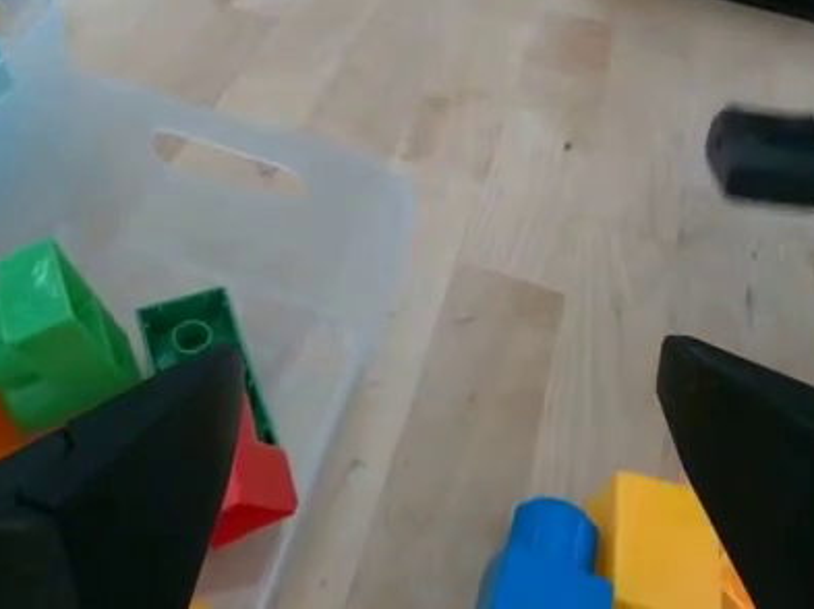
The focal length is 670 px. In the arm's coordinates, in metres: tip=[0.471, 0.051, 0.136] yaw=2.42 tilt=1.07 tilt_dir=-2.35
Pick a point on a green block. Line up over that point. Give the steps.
Green block: pixel (187, 322)
Spot straight below the gripper: (366, 587)
Error right in the image: about -0.067 m
Error up in the image: about 0.074 m
Image right, in the arm's axes = (cos(yaw), sin(yaw)) = (cos(2.42), sin(2.42)) = (-0.751, 0.661)
Image up, in the arm's axes = (-sin(yaw), cos(yaw)) = (-0.661, -0.751)
Move = error right * image right + error up * image up = -0.067 * (-0.751, 0.661) + 0.074 * (-0.661, -0.751) = (0.001, -0.100) m
New position = tip + move = (0.471, 0.051) + (0.001, -0.100) = (0.472, -0.049) m
Length of the move = sqrt(0.001^2 + (-0.100)^2) = 0.100 m
Lined up before moving (within 0.02 m)? 0.100 >= 0.02, so no
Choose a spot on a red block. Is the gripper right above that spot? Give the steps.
Red block: pixel (257, 502)
Spot straight below the gripper: (366, 587)
Error right in the image: about -0.034 m
Error up in the image: about 0.006 m
Image right, in the arm's axes = (cos(yaw), sin(yaw)) = (cos(2.42), sin(2.42)) = (-0.751, 0.661)
Image up, in the arm's axes = (-sin(yaw), cos(yaw)) = (-0.661, -0.751)
Move = error right * image right + error up * image up = -0.034 * (-0.751, 0.661) + 0.006 * (-0.661, -0.751) = (0.022, -0.027) m
New position = tip + move = (0.471, 0.051) + (0.022, -0.027) = (0.493, 0.024) m
Length of the move = sqrt(0.022^2 + (-0.027)^2) = 0.035 m
Lined up (within 0.02 m)? 0.035 >= 0.02, so no
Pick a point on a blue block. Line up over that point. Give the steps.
Blue block: pixel (537, 574)
Spot straight below the gripper: (366, 587)
Error right in the image: about 0.047 m
Error up in the image: about -0.003 m
Image right, in the arm's axes = (cos(yaw), sin(yaw)) = (cos(2.42), sin(2.42)) = (-0.751, 0.661)
Image up, in the arm's axes = (-sin(yaw), cos(yaw)) = (-0.661, -0.751)
Move = error right * image right + error up * image up = 0.047 * (-0.751, 0.661) + (-0.003) * (-0.661, -0.751) = (-0.033, 0.033) m
New position = tip + move = (0.471, 0.051) + (-0.033, 0.033) = (0.438, 0.084) m
Length of the move = sqrt((-0.033)^2 + 0.033^2) = 0.047 m
Lined up before moving (within 0.02 m)? 0.047 >= 0.02, so no
